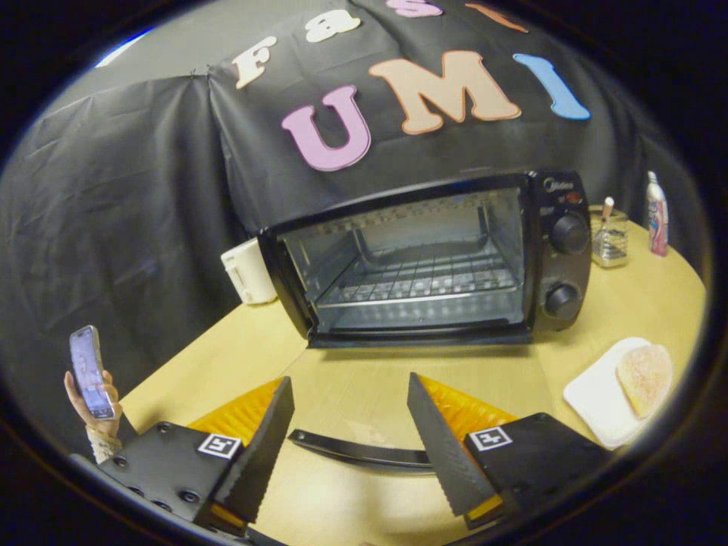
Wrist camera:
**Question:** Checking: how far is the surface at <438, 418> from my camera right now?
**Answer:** The camera is 84 mm from the surface at <438, 418>.

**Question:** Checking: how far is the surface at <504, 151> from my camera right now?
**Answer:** The camera is 514 mm from the surface at <504, 151>.

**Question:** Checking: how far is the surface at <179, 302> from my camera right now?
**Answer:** The camera is 674 mm from the surface at <179, 302>.

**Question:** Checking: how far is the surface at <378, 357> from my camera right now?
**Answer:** The camera is 297 mm from the surface at <378, 357>.

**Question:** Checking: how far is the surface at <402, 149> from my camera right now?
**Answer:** The camera is 622 mm from the surface at <402, 149>.

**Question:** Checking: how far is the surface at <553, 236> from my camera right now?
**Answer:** The camera is 166 mm from the surface at <553, 236>.

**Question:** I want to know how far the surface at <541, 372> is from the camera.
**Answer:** 189 mm or so.

